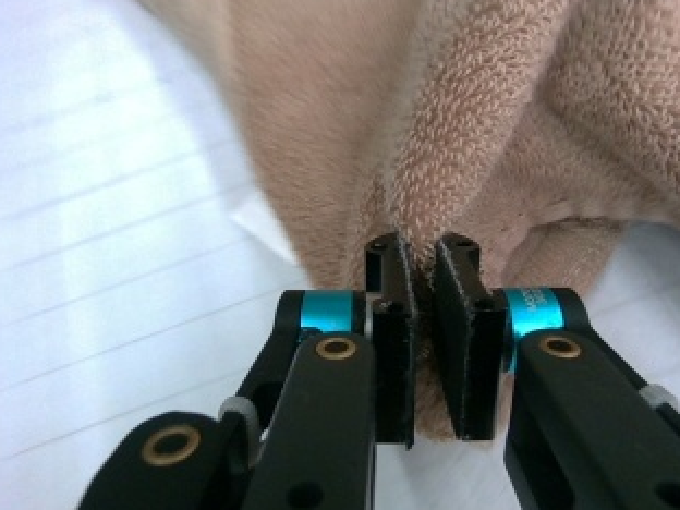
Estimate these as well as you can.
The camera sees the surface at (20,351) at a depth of 145 millimeters.
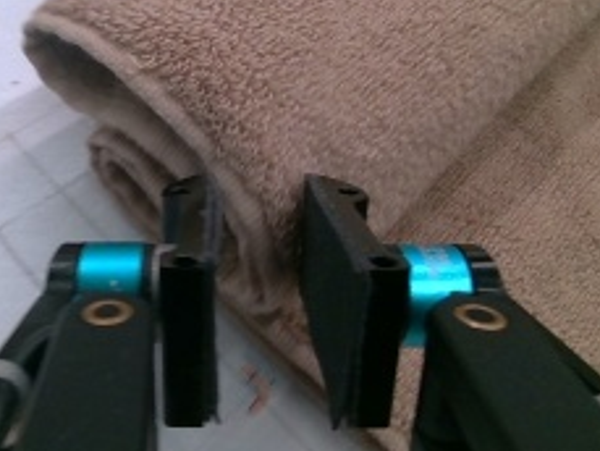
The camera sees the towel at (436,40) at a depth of 135 millimeters.
